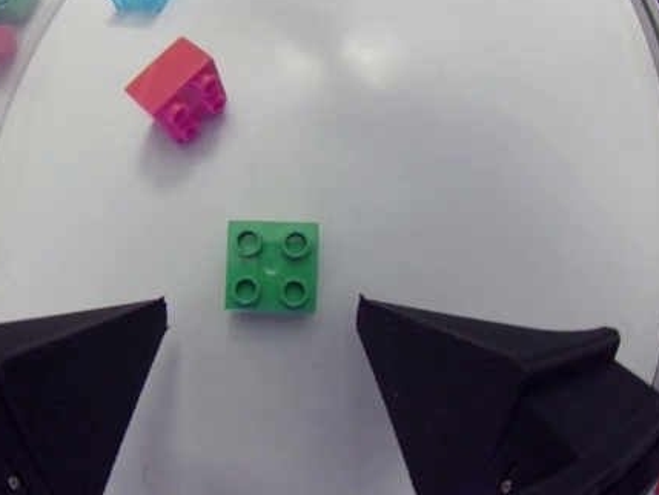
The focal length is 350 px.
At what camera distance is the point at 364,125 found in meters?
0.145

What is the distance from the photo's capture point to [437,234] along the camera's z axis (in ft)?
0.476

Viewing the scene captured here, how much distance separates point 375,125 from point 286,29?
0.213ft

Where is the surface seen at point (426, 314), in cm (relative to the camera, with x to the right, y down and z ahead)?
(2.5, 1.7, 8.6)

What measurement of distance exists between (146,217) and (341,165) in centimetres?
8.5

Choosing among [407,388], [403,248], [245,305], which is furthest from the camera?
[403,248]

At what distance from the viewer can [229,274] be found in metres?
0.115

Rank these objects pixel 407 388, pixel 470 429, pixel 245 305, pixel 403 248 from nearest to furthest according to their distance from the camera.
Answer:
pixel 470 429 < pixel 407 388 < pixel 245 305 < pixel 403 248

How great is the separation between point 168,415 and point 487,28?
0.849ft

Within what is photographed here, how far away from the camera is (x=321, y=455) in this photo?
133 millimetres

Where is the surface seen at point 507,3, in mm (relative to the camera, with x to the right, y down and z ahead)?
(127, -150, 164)

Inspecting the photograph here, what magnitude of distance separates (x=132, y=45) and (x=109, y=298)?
12.9cm

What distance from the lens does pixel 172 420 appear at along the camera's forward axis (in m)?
0.127

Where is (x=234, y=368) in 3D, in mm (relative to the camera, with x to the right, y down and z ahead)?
(-37, 50, 132)

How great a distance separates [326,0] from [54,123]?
15.7 centimetres

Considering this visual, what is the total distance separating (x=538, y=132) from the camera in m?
0.157

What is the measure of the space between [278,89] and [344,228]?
67 millimetres

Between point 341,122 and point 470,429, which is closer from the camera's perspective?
point 470,429

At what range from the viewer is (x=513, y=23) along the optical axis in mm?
163

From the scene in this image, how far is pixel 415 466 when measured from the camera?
76mm

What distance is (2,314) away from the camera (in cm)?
11.8

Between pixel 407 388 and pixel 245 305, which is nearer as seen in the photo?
pixel 407 388

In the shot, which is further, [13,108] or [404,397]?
[13,108]
